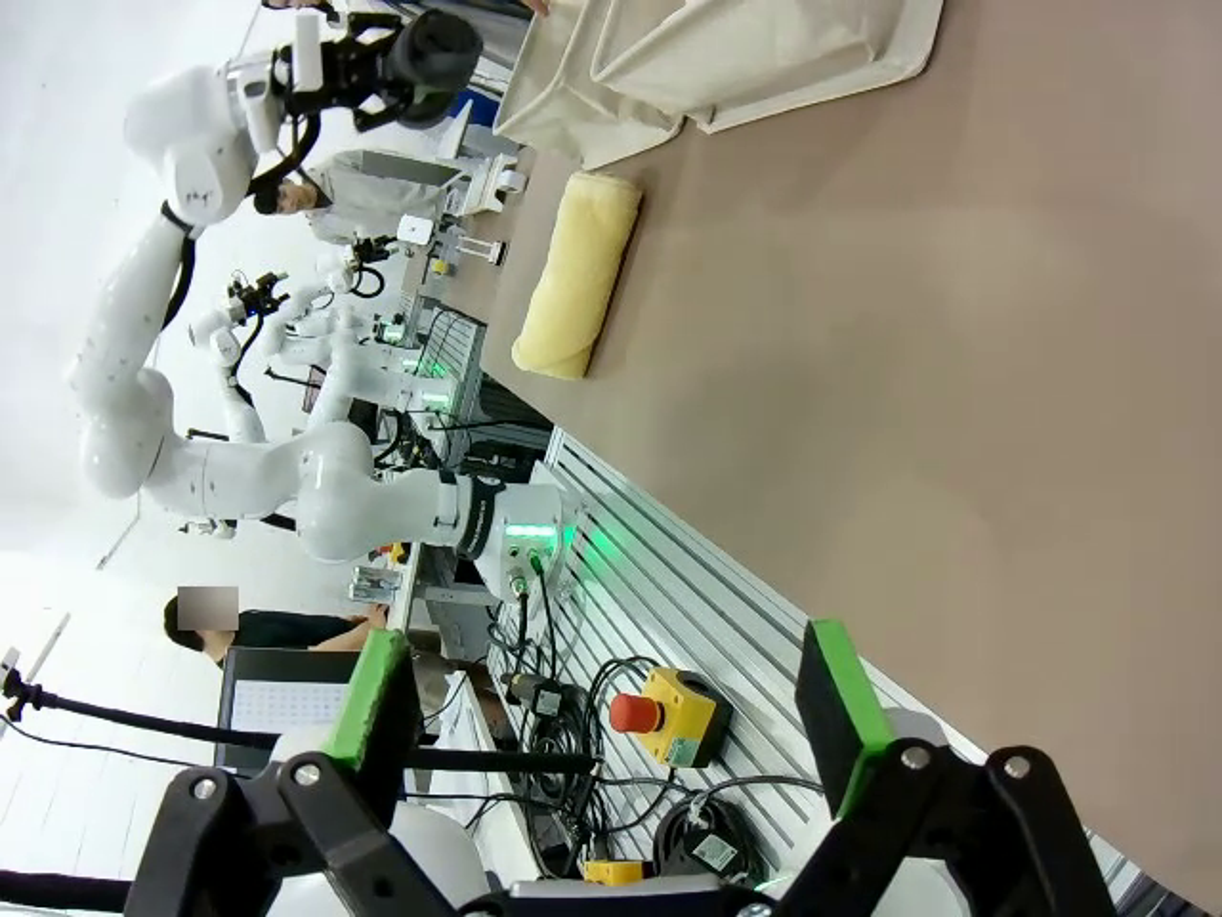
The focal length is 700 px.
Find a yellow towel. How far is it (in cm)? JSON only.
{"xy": [596, 218], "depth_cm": 64.5}
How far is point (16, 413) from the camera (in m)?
3.85
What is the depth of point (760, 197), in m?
0.48
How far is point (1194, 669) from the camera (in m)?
0.18
